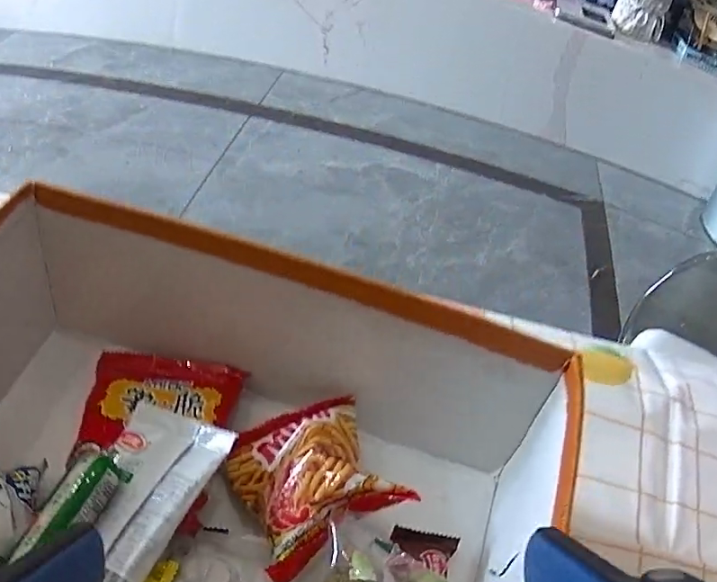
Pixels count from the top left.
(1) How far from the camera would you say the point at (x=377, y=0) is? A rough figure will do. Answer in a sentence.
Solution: It's roughly 144 centimeters from the lens.
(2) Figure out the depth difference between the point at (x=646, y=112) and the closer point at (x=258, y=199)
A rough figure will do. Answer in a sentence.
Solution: I'd say 25 centimeters.
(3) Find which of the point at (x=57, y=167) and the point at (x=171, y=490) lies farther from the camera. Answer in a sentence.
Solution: The farther one is the point at (x=57, y=167).
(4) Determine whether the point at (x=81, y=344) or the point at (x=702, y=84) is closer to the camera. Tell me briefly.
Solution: The point at (x=81, y=344), by the look of it.
